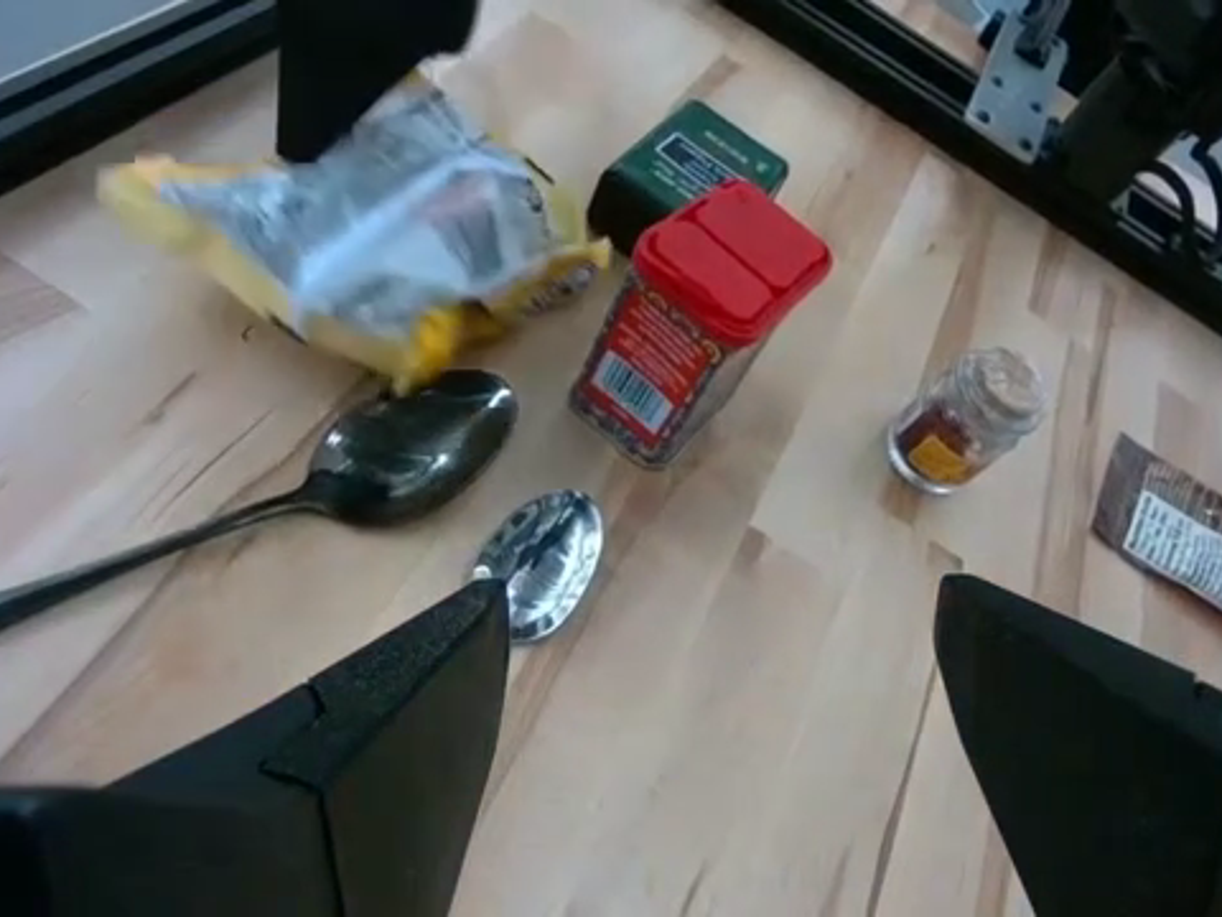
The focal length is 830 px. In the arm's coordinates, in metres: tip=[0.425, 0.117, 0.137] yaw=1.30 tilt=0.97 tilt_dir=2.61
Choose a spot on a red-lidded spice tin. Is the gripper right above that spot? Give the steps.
Red-lidded spice tin: at (696, 317)
Spot straight below the gripper: (505, 814)
Error right in the picture: about 0.031 m
Error up in the picture: about 0.128 m
Picture right, in the arm's axes = (cos(yaw), sin(yaw)) = (cos(1.30), sin(1.30)) = (0.267, 0.964)
Picture up, in the arm's axes = (-sin(yaw), cos(yaw)) = (-0.964, 0.267)
Move = error right * picture right + error up * picture up = 0.031 * (0.267, 0.964) + 0.128 * (-0.964, 0.267) = (-0.115, 0.064) m
Goal = tip + move = (0.425, 0.117) + (-0.115, 0.064) = (0.310, 0.181) m
Distance to move = sqrt((-0.115)^2 + 0.064^2) = 0.132 m
Lined up (within 0.02 m)? 0.132 >= 0.02, so no
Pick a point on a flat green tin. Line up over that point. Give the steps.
Flat green tin: at (688, 154)
Spot straight below the gripper: (505, 814)
Error right in the picture: about 0.050 m
Error up in the picture: about 0.269 m
Picture right, in the arm's axes = (cos(yaw), sin(yaw)) = (cos(1.30), sin(1.30)) = (0.267, 0.964)
Picture up, in the arm's axes = (-sin(yaw), cos(yaw)) = (-0.964, 0.267)
Move = error right * picture right + error up * picture up = 0.050 * (0.267, 0.964) + 0.269 * (-0.964, 0.267) = (-0.246, 0.120) m
Goal = tip + move = (0.425, 0.117) + (-0.246, 0.120) = (0.179, 0.237) m
Distance to move = sqrt((-0.246)^2 + 0.120^2) = 0.274 m
Lined up before moving (within 0.02 m)? 0.274 >= 0.02, so no
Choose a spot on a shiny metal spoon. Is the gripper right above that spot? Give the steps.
Shiny metal spoon: at (240, 513)
Spot straight below the gripper: (505, 814)
Error right in the picture: about -0.087 m
Error up in the picture: about 0.078 m
Picture right, in the arm's axes = (cos(yaw), sin(yaw)) = (cos(1.30), sin(1.30)) = (0.267, 0.964)
Picture up, in the arm's axes = (-sin(yaw), cos(yaw)) = (-0.964, 0.267)
Move = error right * picture right + error up * picture up = -0.087 * (0.267, 0.964) + 0.078 * (-0.964, 0.267) = (-0.098, -0.063) m
Goal = tip + move = (0.425, 0.117) + (-0.098, -0.063) = (0.327, 0.054) m
Distance to move = sqrt((-0.098)^2 + (-0.063)^2) = 0.117 m
Lined up (within 0.02 m)? 0.117 >= 0.02, so no
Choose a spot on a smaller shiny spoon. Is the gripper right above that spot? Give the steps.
Smaller shiny spoon: at (546, 559)
Spot straight below the gripper: (505, 814)
Error right in the picture: about 0.004 m
Error up in the picture: about 0.075 m
Picture right, in the arm's axes = (cos(yaw), sin(yaw)) = (cos(1.30), sin(1.30)) = (0.267, 0.964)
Picture up, in the arm's axes = (-sin(yaw), cos(yaw)) = (-0.964, 0.267)
Move = error right * picture right + error up * picture up = 0.004 * (0.267, 0.964) + 0.075 * (-0.964, 0.267) = (-0.071, 0.024) m
Goal = tip + move = (0.425, 0.117) + (-0.071, 0.024) = (0.354, 0.141) m
Distance to move = sqrt((-0.071)^2 + 0.024^2) = 0.075 m
Lined up (within 0.02 m)? 0.075 >= 0.02, so no
